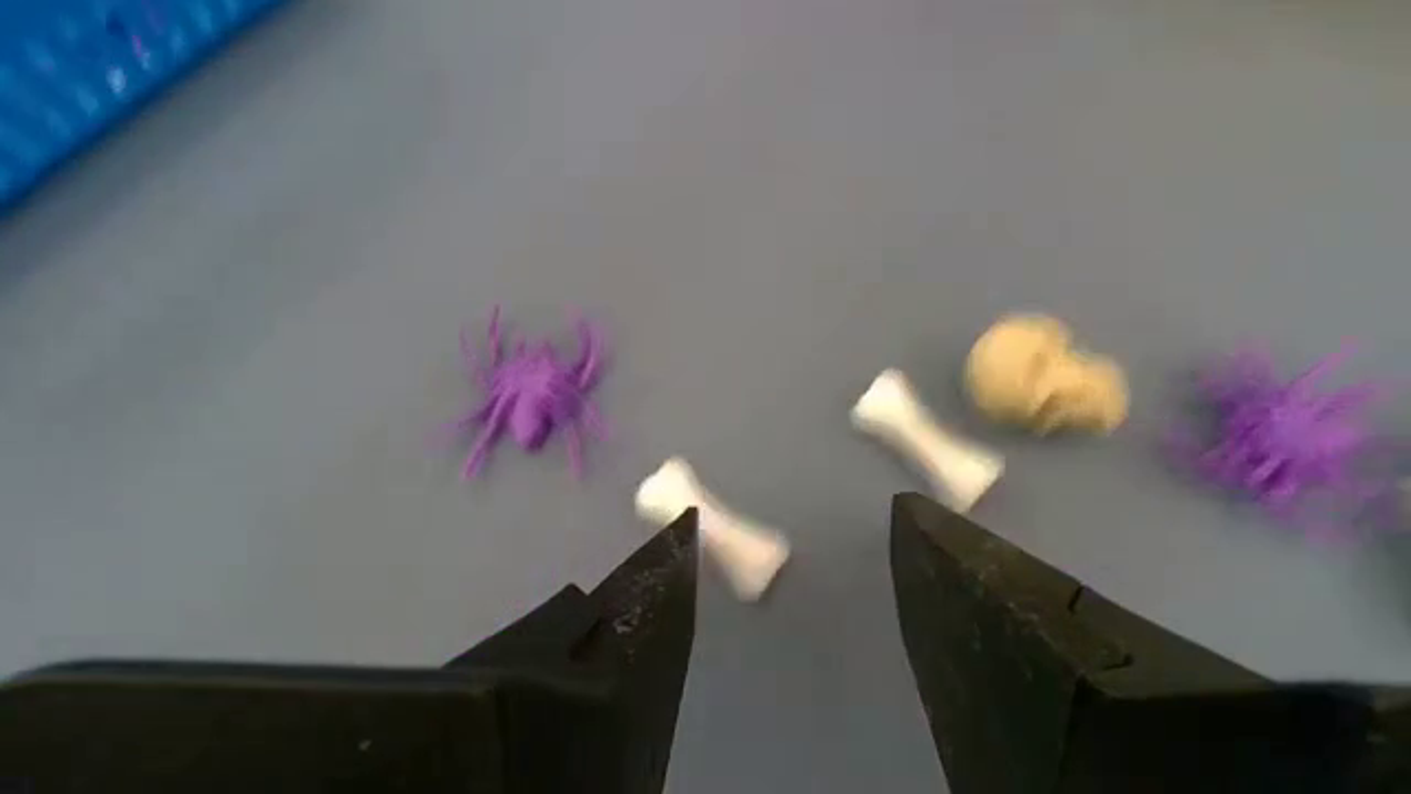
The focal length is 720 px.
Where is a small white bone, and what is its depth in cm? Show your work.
Pixel: (746, 548)
Edges: (649, 476), (775, 577)
Span in pixels = sqrt((775 - 649)^2 + (577 - 476)^2) = 161 px
True span ≈ 2.5 cm
Depth = focal length * true span / span in pixels = 720 * 2.5 / 161 = 11.2 cm
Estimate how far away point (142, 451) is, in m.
0.12
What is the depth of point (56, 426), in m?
0.12
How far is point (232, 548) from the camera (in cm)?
11.7
